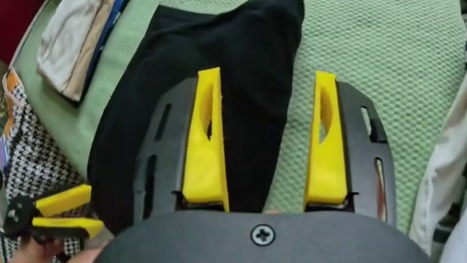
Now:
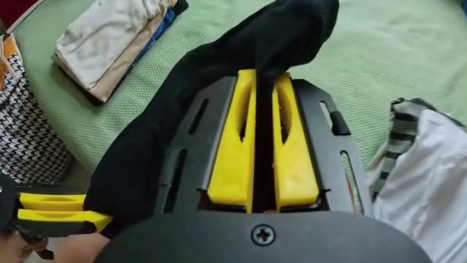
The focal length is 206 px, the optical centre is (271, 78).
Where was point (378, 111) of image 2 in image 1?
[440, 21]
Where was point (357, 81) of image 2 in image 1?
out of view
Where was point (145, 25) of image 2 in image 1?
out of view
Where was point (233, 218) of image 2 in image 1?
on the gripper
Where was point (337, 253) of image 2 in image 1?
on the gripper
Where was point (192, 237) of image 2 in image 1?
on the gripper
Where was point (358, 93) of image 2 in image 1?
out of view
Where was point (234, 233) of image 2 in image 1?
on the gripper
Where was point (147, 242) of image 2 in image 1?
on the gripper
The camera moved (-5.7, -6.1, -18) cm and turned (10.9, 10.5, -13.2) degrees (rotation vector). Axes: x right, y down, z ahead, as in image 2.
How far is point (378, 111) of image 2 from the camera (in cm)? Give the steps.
In image 1: (440, 21)
Lens distortion: too large to triangulate
Depth by eye ≈ 47.2 cm
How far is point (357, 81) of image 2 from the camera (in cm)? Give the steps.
In image 1: out of view, so can't triangulate
Depth by eye ≈ 52.8 cm
